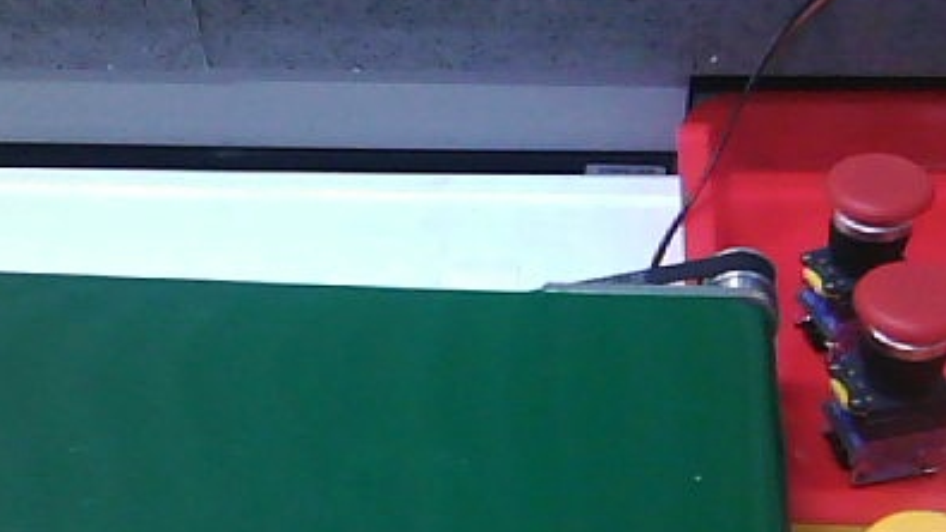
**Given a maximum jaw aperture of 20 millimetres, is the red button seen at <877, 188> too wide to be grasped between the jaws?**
yep

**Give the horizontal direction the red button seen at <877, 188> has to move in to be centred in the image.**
left

